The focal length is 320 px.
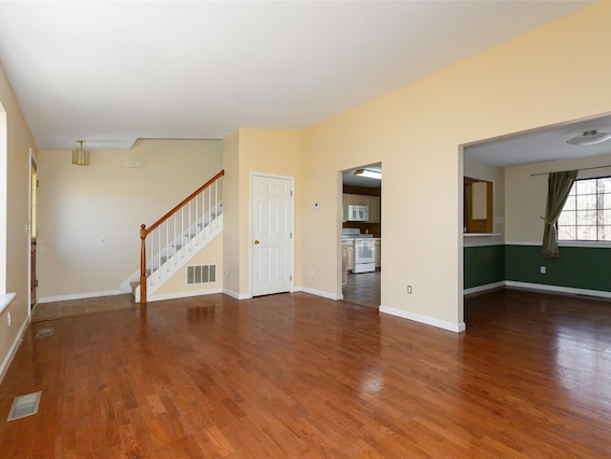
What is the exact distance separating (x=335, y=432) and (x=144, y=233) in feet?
14.9

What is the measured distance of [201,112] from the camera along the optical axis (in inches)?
181

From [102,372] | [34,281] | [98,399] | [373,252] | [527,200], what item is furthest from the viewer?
[373,252]

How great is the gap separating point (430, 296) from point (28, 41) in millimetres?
4604

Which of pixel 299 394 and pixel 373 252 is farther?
pixel 373 252

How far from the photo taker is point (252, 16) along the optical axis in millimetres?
2548

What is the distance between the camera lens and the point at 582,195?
19.9 feet

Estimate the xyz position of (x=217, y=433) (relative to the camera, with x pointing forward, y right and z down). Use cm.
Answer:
(187, -50, 117)

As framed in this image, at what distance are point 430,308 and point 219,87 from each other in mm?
3621

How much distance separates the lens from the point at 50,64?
3095 millimetres

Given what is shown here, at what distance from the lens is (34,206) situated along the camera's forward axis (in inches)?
203

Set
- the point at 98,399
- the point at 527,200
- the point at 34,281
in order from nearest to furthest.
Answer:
the point at 98,399 → the point at 34,281 → the point at 527,200

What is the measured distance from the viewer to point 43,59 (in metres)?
3.01

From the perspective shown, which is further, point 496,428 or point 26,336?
point 26,336

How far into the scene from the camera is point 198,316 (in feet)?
14.4

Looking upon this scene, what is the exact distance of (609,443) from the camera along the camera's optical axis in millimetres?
1733

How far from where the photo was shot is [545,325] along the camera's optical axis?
392 cm

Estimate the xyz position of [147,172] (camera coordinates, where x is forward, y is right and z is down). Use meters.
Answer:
(6.53, -3.14, -1.13)

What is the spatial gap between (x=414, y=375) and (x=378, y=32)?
9.51 feet

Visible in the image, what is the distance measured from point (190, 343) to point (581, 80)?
428 centimetres

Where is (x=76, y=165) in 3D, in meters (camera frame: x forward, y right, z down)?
(6.03, -4.19, -1.18)

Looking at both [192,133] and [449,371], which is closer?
[449,371]

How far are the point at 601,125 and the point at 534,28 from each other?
7.09 feet
